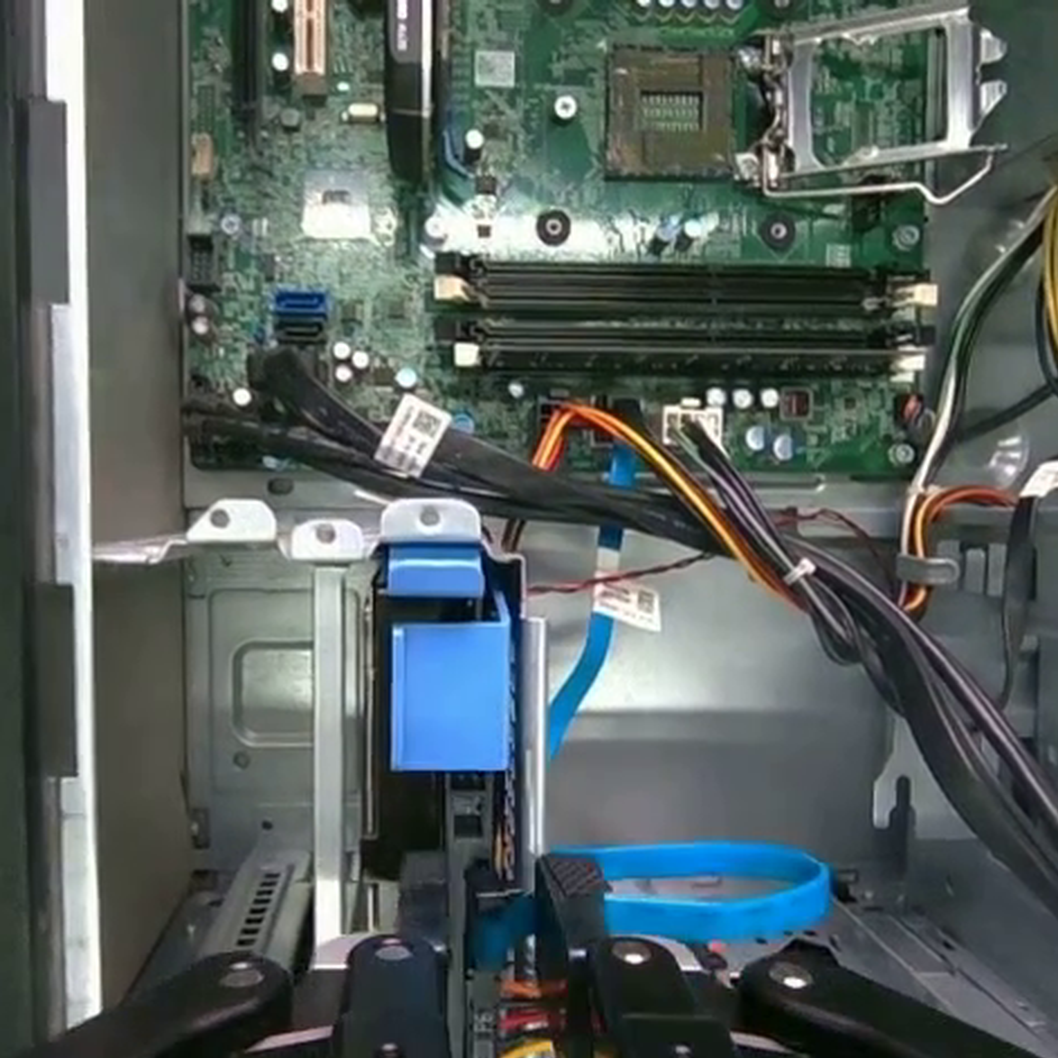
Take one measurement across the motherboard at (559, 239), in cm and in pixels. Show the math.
Physical span: about 24.4 cm
Edges: (185, 239), (924, 239)
Span in the image = 924 - 185 = 739 px
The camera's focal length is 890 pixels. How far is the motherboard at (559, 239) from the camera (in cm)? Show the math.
Distance = focal length * physical span / span in the image = 890 * 24.4 / 739 = 29.4 cm
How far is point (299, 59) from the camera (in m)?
0.279
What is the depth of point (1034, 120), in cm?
25.7
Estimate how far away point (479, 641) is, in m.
0.158
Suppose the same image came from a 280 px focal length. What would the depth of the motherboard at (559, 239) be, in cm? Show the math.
Distance = focal length * physical span / span in the image = 280 * 24.4 / 739 = 9.2 cm
